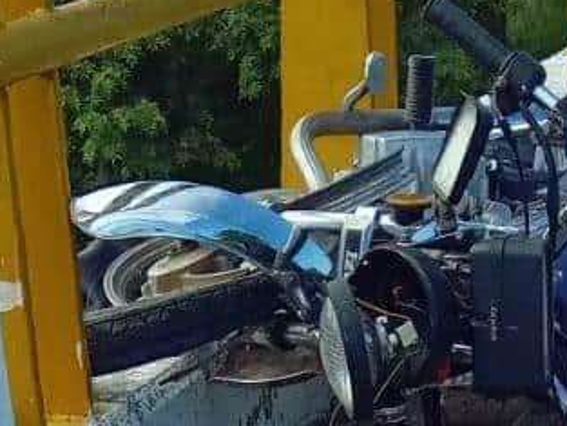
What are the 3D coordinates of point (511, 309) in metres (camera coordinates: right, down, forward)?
(0.31, 0.13, 2.32)

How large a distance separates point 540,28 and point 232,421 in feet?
54.9

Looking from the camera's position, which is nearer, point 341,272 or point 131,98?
point 341,272

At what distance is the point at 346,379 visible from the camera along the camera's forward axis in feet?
7.41

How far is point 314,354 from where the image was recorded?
8.31 feet

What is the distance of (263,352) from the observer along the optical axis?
8.50 ft

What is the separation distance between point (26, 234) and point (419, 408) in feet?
2.88

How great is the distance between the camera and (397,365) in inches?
92.2

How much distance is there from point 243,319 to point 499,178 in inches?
19.7

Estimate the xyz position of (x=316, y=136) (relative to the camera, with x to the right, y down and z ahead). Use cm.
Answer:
(6, -14, 306)

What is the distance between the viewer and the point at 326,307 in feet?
7.56

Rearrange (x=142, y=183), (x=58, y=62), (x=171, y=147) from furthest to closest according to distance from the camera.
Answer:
(x=171, y=147)
(x=142, y=183)
(x=58, y=62)

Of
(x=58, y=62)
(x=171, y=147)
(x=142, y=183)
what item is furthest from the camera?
(x=171, y=147)

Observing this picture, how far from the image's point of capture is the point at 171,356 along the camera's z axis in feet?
8.28

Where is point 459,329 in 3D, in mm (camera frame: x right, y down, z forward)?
(244, 161, 2368)

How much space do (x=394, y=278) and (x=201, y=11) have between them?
0.49m

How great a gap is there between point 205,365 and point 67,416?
0.83ft

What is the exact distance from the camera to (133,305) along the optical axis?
253cm

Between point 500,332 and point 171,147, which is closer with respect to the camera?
point 500,332

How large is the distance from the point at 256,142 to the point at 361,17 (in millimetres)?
13732

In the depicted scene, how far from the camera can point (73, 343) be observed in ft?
7.95

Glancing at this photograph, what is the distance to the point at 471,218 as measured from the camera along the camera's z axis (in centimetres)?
262
